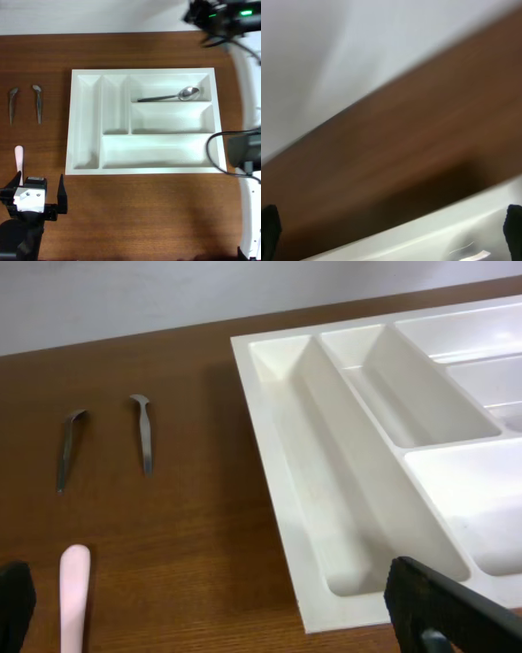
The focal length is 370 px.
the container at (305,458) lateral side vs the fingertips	right
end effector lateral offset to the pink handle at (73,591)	left: 3.7 inches
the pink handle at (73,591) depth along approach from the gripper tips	4.5 inches
